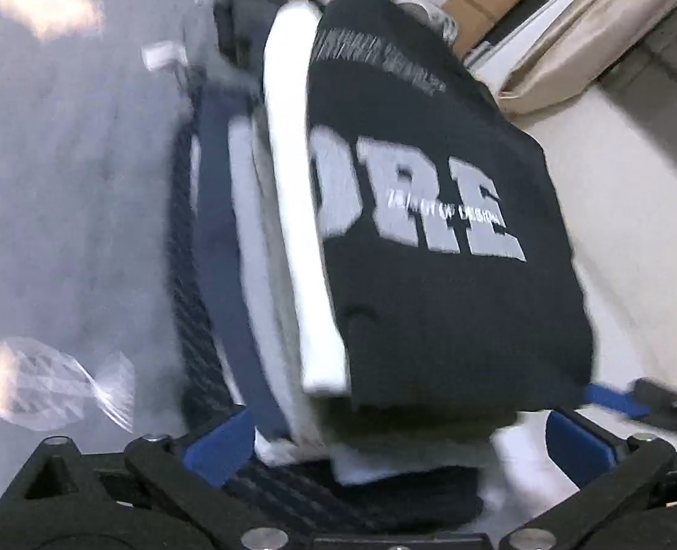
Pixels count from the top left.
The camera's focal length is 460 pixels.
**Question:** Tell me how far into the scene the spot at pixel x=88, y=174 sits, measured from the camera. Use a full sentence.
**Answer:** Looking through the camera, the spot at pixel x=88, y=174 is about 36.2 cm away.

**Question:** Checking: how far is the spot at pixel x=133, y=349 from my camera right now? Use a full sentence.
**Answer:** The spot at pixel x=133, y=349 has a depth from the camera of 28.7 cm.

**Question:** Camera distance of the spot at pixel x=168, y=196? Use a full sentence.
**Answer:** The distance between the lens and the spot at pixel x=168, y=196 is 40.2 cm.

**Question:** At what distance from the camera does the spot at pixel x=318, y=137 appear? Use a full sentence.
**Answer:** Looking through the camera, the spot at pixel x=318, y=137 is about 24.7 cm away.

**Question:** Find the depth of the spot at pixel x=28, y=394. Use a full sentence.
**Answer:** The spot at pixel x=28, y=394 appears at a camera distance of 22.2 cm.

**Question:** distance from camera to the spot at pixel x=35, y=343? Use a full sentence.
**Answer:** In this image, the depth of the spot at pixel x=35, y=343 is roughly 24.5 cm.

**Question:** From the camera, how far is the spot at pixel x=635, y=330? Use a full sentence.
**Answer:** From where the picture was taken, the spot at pixel x=635, y=330 is about 99.9 cm away.

**Question:** how far is the spot at pixel x=635, y=330 from the spot at pixel x=35, y=343 in real life
Use a full sentence.
**Answer:** As the crow flies, the spot at pixel x=35, y=343 to the spot at pixel x=635, y=330 is 122.7 cm.

